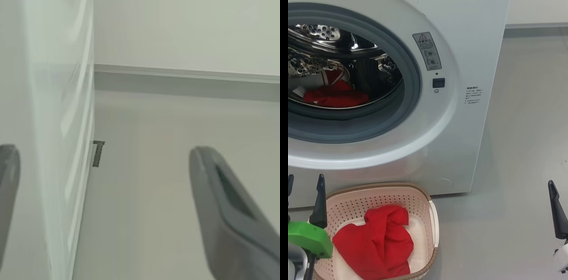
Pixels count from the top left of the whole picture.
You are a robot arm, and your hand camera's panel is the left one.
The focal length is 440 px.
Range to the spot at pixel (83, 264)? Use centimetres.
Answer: 64.9 centimetres
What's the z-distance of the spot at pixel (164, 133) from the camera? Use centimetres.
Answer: 92.9 centimetres
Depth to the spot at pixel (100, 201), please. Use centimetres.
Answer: 75.3 centimetres
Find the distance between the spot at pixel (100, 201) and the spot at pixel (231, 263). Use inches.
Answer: 26.8 inches
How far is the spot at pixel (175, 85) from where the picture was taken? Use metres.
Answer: 1.091 metres
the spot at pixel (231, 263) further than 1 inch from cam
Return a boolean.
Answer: True
